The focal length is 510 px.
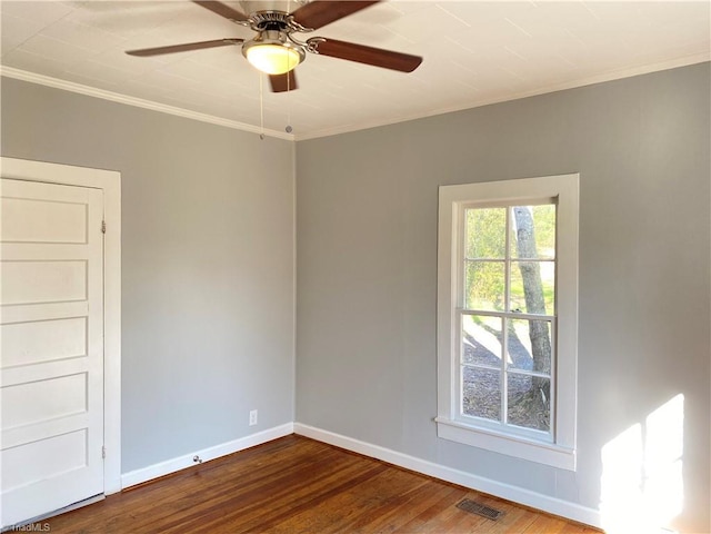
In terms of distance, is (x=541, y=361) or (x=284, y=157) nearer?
(x=541, y=361)

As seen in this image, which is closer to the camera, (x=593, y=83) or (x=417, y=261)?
(x=593, y=83)

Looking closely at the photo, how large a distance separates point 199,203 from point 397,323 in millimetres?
1643

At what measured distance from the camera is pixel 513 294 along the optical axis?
10.5 feet

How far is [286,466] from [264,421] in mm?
536

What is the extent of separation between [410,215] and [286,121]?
116cm

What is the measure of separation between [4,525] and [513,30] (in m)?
3.57

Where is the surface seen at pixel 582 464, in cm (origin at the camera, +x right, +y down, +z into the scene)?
(128, 111, 288)

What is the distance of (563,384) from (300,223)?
2.36m

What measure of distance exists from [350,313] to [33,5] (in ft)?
8.75

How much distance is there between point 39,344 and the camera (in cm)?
289

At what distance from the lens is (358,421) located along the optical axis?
154 inches

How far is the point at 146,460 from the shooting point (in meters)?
3.38

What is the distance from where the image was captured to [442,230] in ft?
11.2

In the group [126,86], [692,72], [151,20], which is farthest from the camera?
[126,86]

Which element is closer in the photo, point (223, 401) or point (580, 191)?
point (580, 191)

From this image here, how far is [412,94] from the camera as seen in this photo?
10.2 feet

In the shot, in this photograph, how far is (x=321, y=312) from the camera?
13.5 feet

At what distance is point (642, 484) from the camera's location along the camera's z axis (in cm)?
270

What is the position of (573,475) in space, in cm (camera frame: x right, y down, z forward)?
(124, 118, 291)

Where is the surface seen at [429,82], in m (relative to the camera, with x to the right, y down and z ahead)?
(0.42, -1.04, 2.90)

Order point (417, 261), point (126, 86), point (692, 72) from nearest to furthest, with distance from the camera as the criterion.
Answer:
1. point (692, 72)
2. point (126, 86)
3. point (417, 261)

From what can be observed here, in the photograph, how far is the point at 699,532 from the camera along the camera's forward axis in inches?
100
